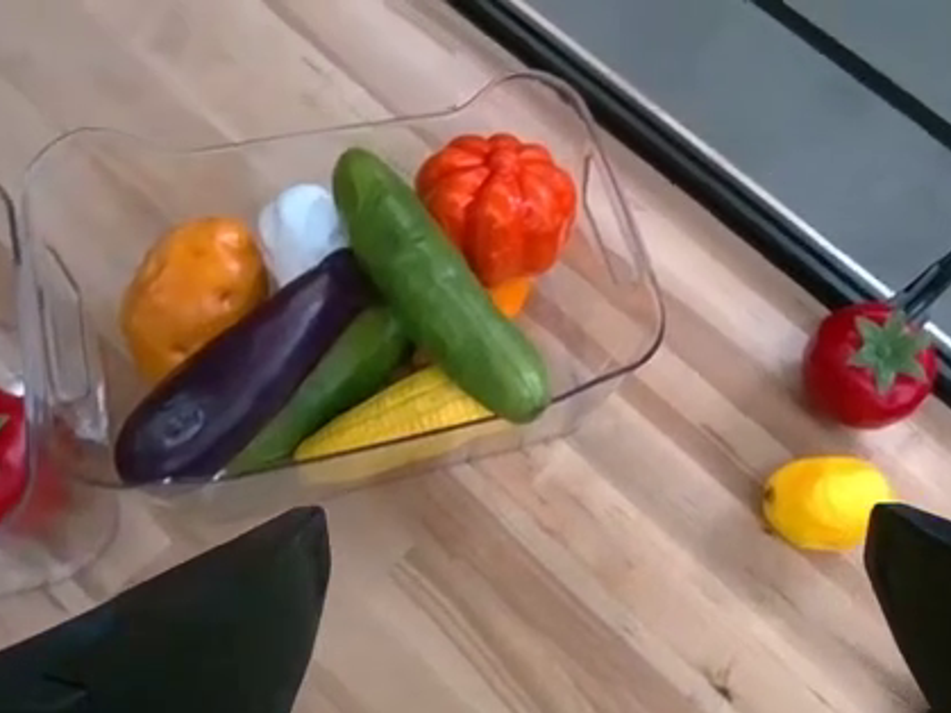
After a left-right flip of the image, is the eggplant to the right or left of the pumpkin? right
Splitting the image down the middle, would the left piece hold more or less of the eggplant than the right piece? more
